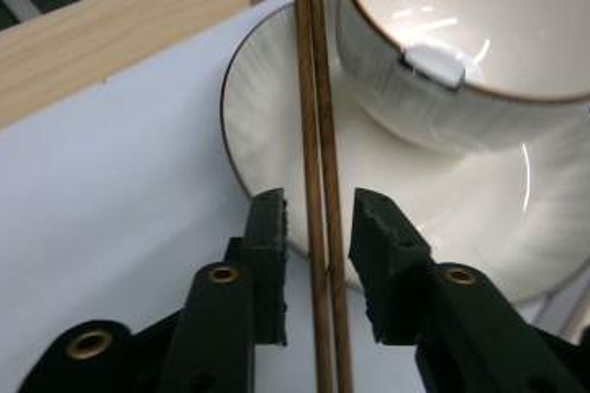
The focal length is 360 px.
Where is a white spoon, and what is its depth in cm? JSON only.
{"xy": [433, 66], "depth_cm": 9.0}
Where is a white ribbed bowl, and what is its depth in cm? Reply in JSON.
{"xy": [507, 49], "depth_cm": 17.1}
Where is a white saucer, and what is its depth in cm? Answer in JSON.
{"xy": [269, 123], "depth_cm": 17.8}
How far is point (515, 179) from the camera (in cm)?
18.0
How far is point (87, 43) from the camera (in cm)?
23.2
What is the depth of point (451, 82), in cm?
8.8
